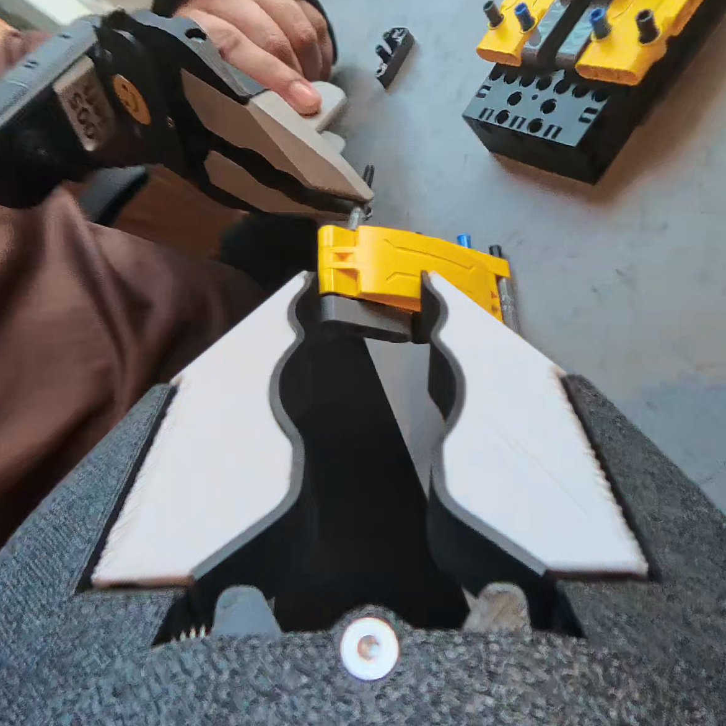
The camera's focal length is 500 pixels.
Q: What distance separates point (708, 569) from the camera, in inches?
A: about 2.5 inches
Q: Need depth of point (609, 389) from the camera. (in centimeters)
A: about 15.9 centimeters
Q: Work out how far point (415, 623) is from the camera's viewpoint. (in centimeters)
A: about 20.3 centimeters
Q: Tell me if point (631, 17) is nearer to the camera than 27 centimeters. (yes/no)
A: yes
